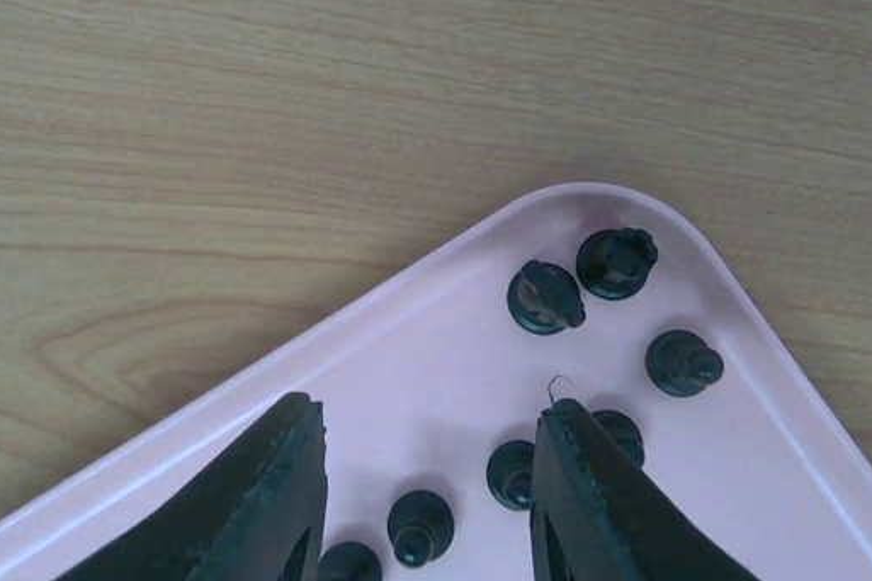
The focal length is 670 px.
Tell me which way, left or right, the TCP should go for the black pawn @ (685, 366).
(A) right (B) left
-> A
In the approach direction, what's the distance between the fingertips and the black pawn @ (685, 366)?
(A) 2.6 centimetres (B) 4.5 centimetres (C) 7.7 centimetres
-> B
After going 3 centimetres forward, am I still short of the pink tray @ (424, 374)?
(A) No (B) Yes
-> B
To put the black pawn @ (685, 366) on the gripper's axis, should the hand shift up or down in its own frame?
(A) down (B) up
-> A
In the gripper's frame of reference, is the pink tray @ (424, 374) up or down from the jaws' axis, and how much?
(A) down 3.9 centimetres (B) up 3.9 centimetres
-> A
